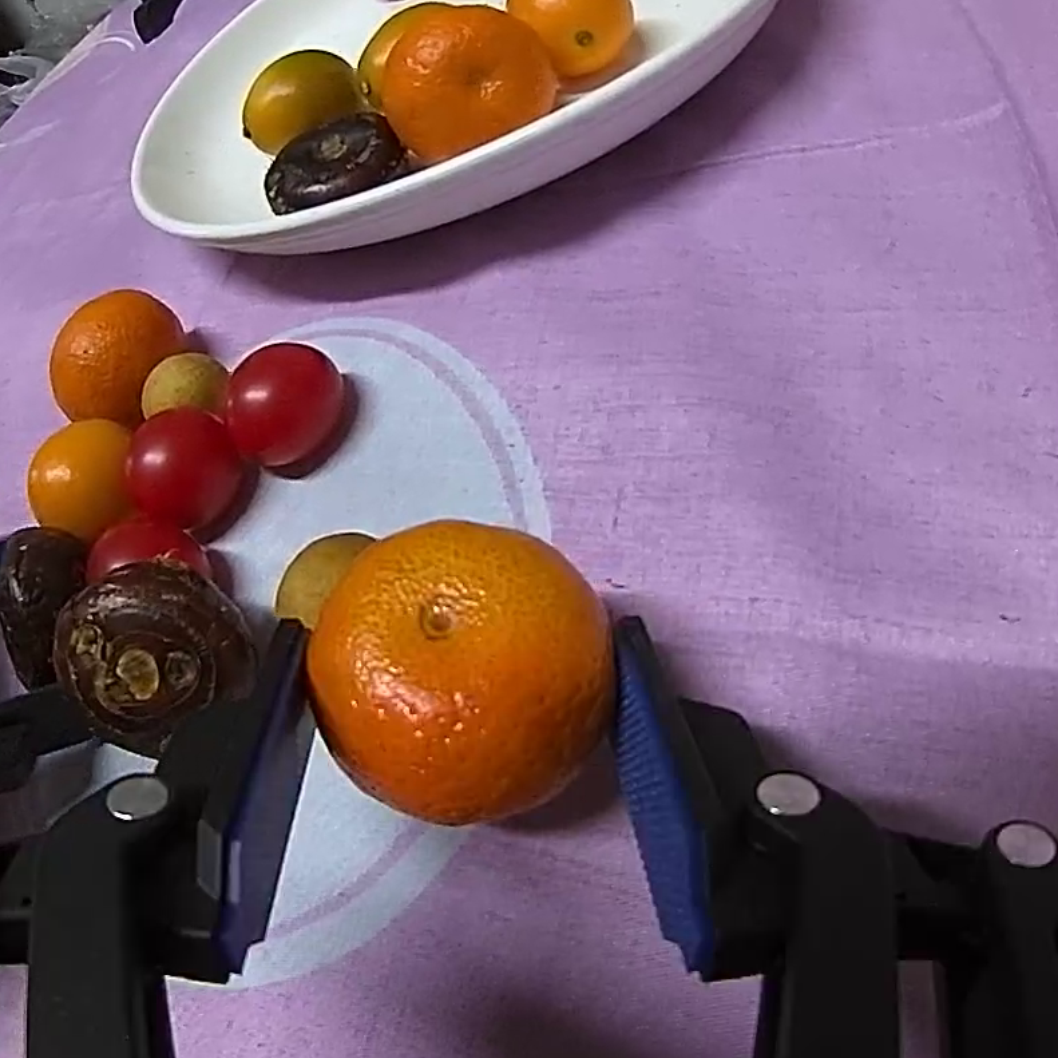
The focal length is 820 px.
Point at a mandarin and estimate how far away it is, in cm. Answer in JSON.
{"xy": [459, 672], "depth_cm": 10.2}
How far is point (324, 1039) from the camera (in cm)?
11.4
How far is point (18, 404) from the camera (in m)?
0.29
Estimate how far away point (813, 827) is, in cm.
7.1
